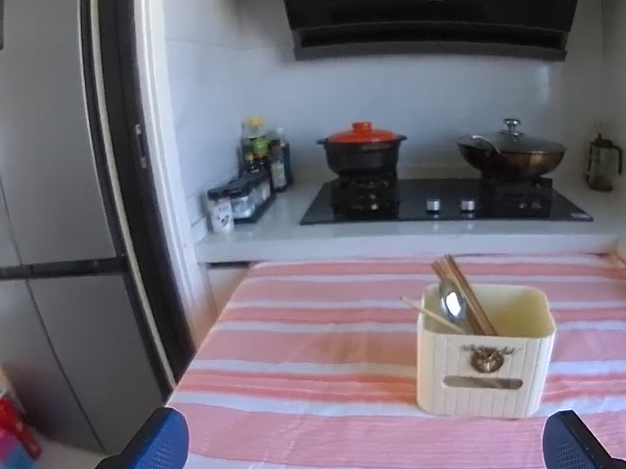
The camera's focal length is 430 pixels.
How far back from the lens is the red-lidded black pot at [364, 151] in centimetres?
108.3 centimeters
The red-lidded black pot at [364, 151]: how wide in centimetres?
20.0 centimeters
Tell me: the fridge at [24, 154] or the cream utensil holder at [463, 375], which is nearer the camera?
the cream utensil holder
